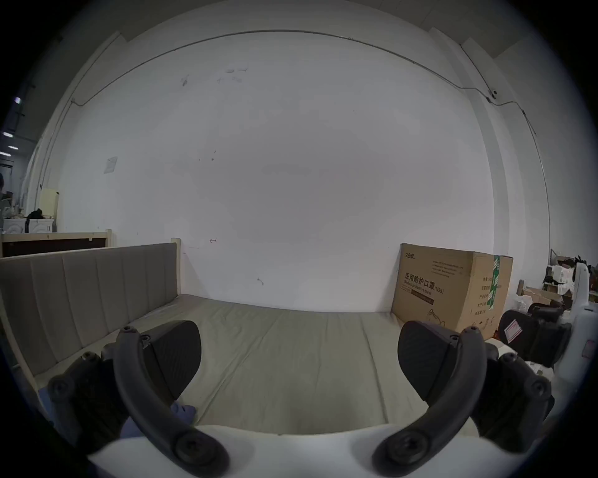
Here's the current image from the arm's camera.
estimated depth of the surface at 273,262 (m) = 1.065
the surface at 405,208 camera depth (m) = 1.081
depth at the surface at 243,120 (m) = 1.014
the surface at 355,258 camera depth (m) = 1.086
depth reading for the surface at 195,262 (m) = 1.043
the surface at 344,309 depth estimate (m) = 1.093
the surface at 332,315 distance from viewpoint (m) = 1.025
